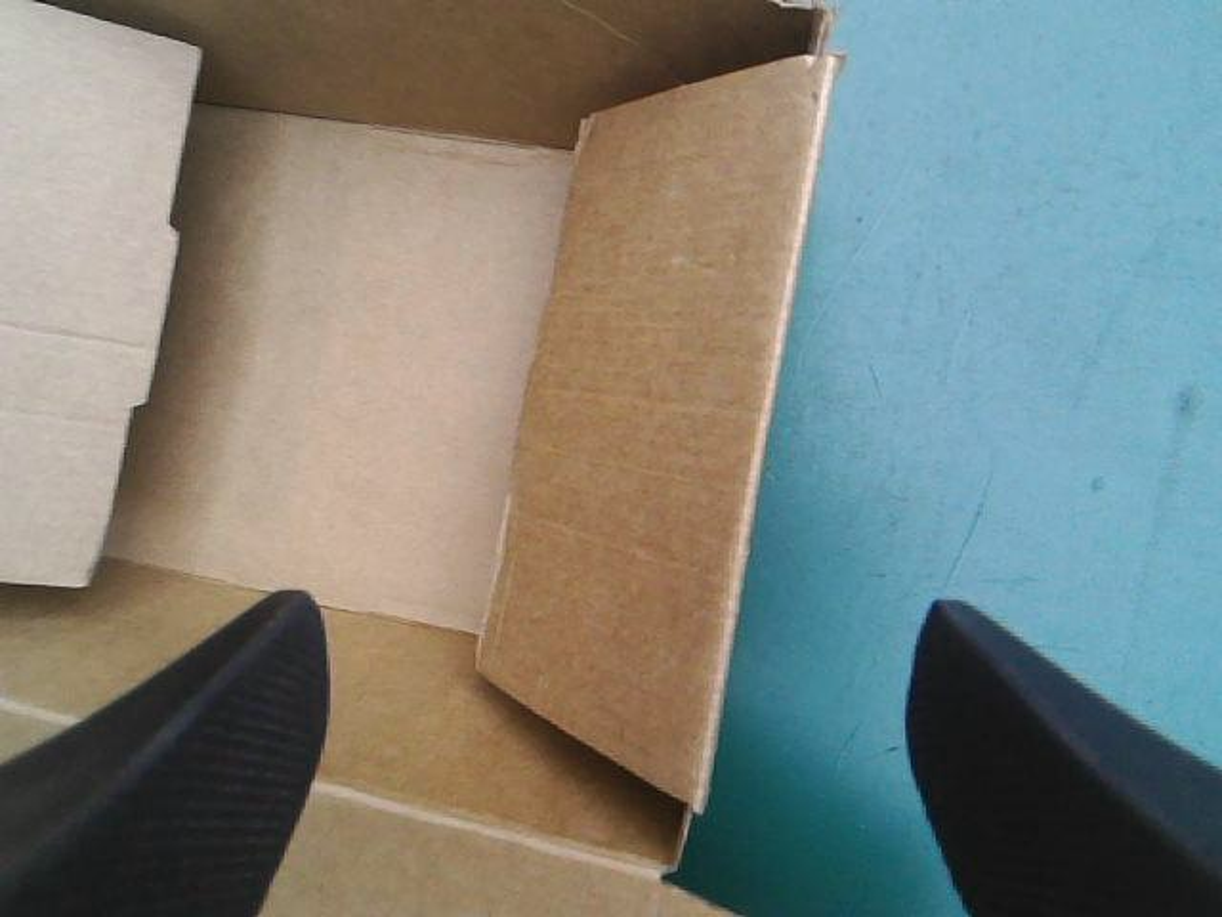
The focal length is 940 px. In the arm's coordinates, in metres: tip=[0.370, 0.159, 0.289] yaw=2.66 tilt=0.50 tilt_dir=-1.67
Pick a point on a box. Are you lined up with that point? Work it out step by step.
Box: pixel (461, 400)
Spot straight below the gripper: (693, 594)
Offset right in the picture ≈ -0.094 m
Offset up in the picture ≈ 0.056 m
Picture right, in the arm's axes = (cos(yaw), sin(yaw)) = (cos(2.66), sin(2.66)) = (-0.886, 0.463)
Picture up, in the arm's axes = (-sin(yaw), cos(yaw)) = (-0.463, -0.886)
Move = offset right × picture right + offset up × picture up = -0.094 × (-0.886, 0.463) + 0.056 × (-0.463, -0.886) = (0.057, -0.093) m
New position = tip + move = (0.370, 0.159) + (0.057, -0.093) = (0.427, 0.066) m
Length of the move = √(0.057² + (-0.093)²) = 0.109 m
Lined up (within 0.02 m)? 0.109 ≥ 0.02, so no
